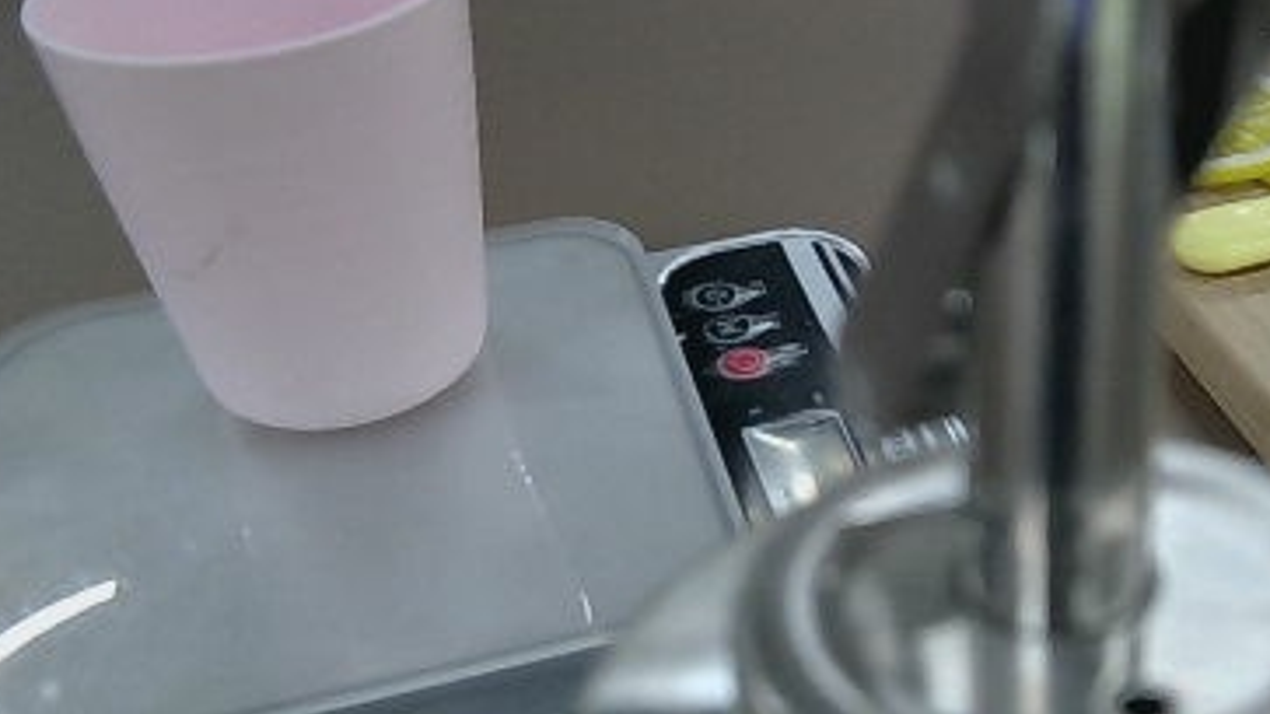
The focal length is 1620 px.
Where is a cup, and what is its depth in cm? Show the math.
Location: (260, 68)
Endpoints: (101, 183), (478, 152)
Span in the image = √((478 - 101)² + (183 - 152)²) = 378 px
Actual span ≈ 6.5 cm
Depth = focal length × actual span / span in the image = 1620 × 6.5 / 378 = 27.9 cm
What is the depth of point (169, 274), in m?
0.292
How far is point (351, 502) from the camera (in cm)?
30.4
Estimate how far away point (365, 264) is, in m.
0.293
